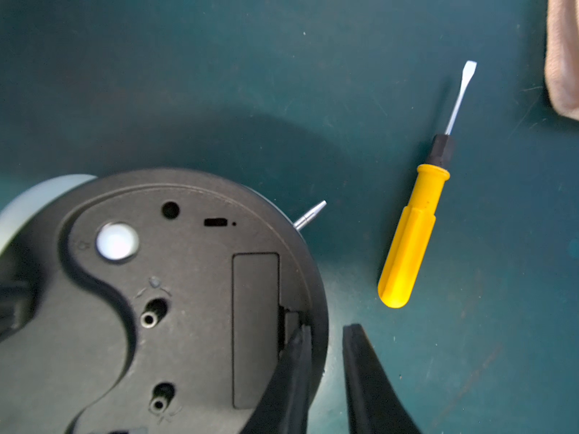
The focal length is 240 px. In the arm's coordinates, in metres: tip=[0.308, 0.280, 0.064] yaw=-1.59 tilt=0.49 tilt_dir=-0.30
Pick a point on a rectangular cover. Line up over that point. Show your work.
Rectangular cover: pixel (255, 330)
Where the gripper would land: (322, 341)
Offset right in the picture: about -0.026 m
Offset up in the picture: about 0.005 m
Picture right, in the arm's axes = (cos(yaw), sin(yaw)) = (cos(-1.59), sin(-1.59)) = (-0.019, -1.000)
Picture up, in the arm's axes = (-sin(yaw), cos(yaw)) = (1.000, -0.019)
Move = offset right * picture right + offset up * picture up = -0.026 * (-0.019, -1.000) + 0.005 * (1.000, -0.019) = (0.005, 0.026) m
Target = tip + move = (0.308, 0.280) + (0.005, 0.026) = (0.313, 0.306) m
Distance to move = sqrt(0.005^2 + 0.026^2) = 0.026 m
Lined up to begin with (within 0.02 m)? 0.026 >= 0.02, so no
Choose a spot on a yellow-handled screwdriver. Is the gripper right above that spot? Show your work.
Yellow-handled screwdriver: pixel (413, 244)
Where the gripper would land: (322, 341)
Offset right in the picture: about 0.059 m
Offset up in the picture: about 0.030 m
Picture right, in the arm's axes = (cos(yaw), sin(yaw)) = (cos(-1.59), sin(-1.59)) = (-0.019, -1.000)
Picture up, in the arm's axes = (-sin(yaw), cos(yaw)) = (1.000, -0.019)
Move = offset right * picture right + offset up * picture up = 0.059 * (-0.019, -1.000) + 0.030 * (1.000, -0.019) = (0.029, -0.060) m
Target = tip + move = (0.308, 0.280) + (0.029, -0.060) = (0.337, 0.220) m
Distance to move = sqrt(0.029^2 + (-0.060)^2) = 0.067 m
Lined up (within 0.02 m)? 0.067 >= 0.02, so no
